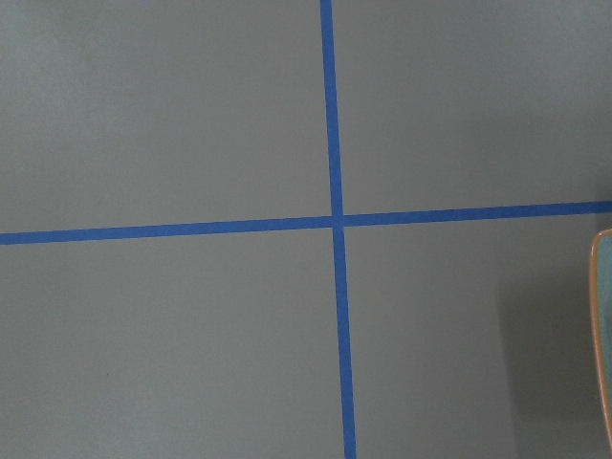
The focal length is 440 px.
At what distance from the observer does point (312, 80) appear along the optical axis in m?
0.389

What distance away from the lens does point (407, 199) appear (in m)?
0.383

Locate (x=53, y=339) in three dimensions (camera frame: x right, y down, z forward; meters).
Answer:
(-0.222, 0.096, 0.389)

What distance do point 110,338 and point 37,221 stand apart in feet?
0.404

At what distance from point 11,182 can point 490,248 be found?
0.424 metres

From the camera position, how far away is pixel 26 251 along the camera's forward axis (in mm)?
393

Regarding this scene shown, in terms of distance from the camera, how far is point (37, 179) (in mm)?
395

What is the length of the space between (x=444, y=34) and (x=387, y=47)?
5.0 centimetres

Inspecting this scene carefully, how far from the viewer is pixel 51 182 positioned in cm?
39.4

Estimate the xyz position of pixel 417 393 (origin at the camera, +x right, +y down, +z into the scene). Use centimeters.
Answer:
(9.5, 13.8, 37.8)

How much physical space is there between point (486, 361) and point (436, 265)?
0.091 metres

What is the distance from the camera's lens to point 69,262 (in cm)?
39.1

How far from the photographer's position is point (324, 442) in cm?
37.8

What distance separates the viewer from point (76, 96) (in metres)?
0.396

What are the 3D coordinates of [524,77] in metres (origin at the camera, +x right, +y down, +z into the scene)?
(0.189, -0.133, 0.383)

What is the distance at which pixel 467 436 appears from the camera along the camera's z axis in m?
0.375

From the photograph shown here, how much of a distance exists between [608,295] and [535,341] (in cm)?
7.7

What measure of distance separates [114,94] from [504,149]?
0.345 meters
